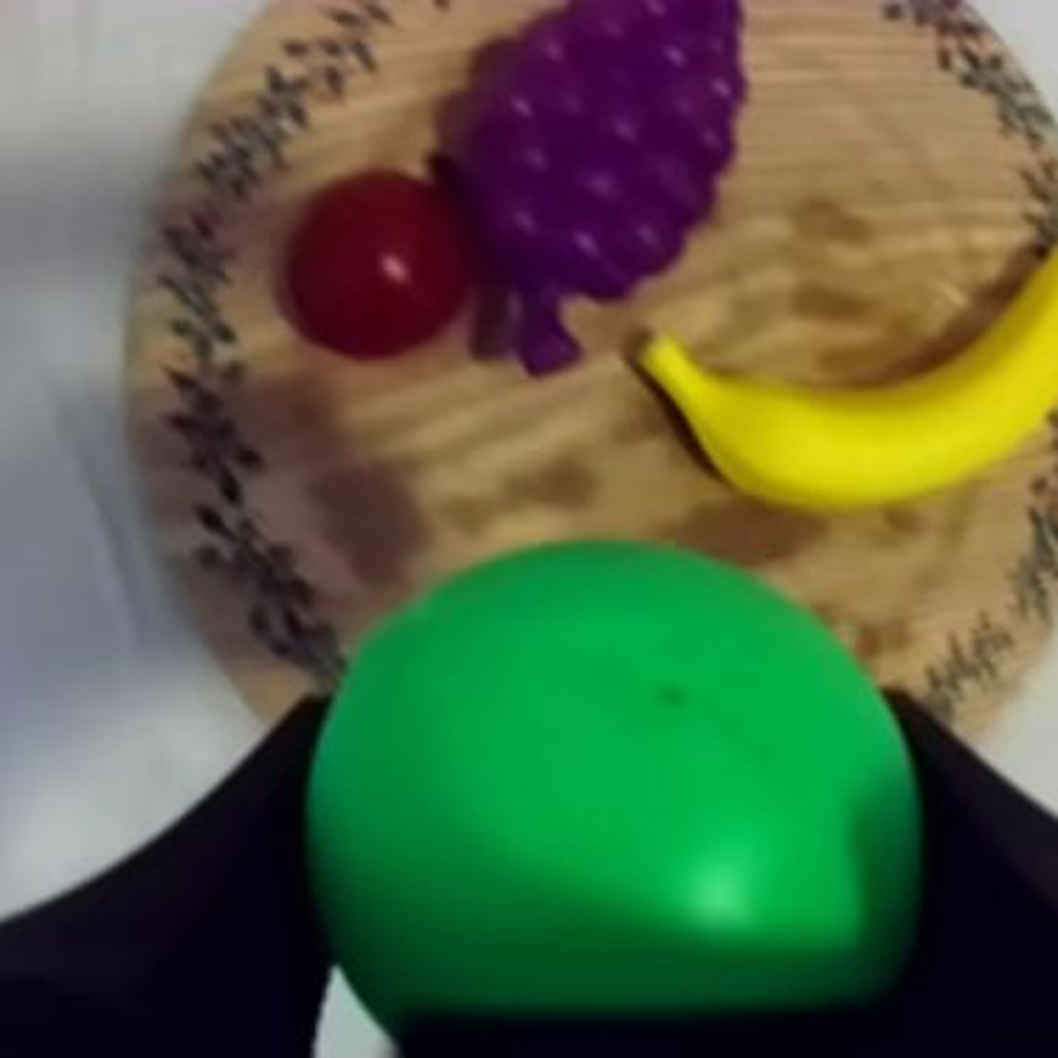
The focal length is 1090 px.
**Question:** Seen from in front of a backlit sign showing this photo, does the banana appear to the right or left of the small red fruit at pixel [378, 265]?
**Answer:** right

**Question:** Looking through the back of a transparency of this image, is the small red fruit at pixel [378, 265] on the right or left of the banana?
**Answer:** right

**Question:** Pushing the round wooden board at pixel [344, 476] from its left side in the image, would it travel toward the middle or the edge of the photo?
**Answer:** the middle

